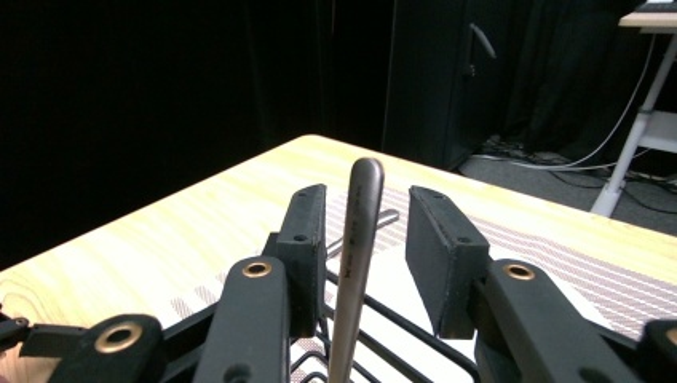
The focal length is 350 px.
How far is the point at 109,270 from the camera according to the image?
0.353 meters

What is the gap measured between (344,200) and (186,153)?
93.9cm

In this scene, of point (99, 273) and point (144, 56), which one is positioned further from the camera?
point (144, 56)

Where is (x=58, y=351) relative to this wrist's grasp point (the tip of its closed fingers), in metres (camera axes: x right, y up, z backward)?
(-0.216, -0.112, -0.143)

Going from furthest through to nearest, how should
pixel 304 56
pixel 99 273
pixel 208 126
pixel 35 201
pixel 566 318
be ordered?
pixel 304 56 > pixel 208 126 > pixel 35 201 > pixel 99 273 > pixel 566 318

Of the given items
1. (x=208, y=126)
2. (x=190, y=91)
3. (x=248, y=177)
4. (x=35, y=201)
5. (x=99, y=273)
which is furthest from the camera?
(x=208, y=126)

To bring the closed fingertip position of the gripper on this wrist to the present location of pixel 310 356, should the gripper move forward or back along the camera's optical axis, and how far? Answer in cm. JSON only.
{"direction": "forward", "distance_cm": 14.3}

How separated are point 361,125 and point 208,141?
627mm

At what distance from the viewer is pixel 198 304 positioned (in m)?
0.305

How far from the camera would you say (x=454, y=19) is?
126.1cm

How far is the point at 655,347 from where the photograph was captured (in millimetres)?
53

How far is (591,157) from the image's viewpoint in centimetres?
162.9

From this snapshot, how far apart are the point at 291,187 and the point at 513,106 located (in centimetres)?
175.8

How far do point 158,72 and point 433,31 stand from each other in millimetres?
975

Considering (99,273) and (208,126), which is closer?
(99,273)

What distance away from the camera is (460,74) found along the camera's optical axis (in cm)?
135.9

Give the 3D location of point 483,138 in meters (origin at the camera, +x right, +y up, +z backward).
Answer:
(0.762, 0.280, -1.819)

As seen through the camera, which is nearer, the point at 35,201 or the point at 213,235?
the point at 213,235

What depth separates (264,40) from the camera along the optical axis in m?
1.287

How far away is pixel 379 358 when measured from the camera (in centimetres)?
24.7

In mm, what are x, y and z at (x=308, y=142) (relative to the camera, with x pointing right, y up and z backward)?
(-50, 84, -603)

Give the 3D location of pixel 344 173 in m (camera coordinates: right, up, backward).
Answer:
(0.009, 0.026, -0.500)

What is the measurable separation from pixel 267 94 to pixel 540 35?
52.49 inches

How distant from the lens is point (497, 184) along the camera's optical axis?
160.4cm

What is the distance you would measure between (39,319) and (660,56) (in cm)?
197.7

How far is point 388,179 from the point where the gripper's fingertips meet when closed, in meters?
0.371

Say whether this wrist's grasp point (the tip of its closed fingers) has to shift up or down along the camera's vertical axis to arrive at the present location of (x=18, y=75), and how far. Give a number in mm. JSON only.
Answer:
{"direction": "up", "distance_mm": 284}
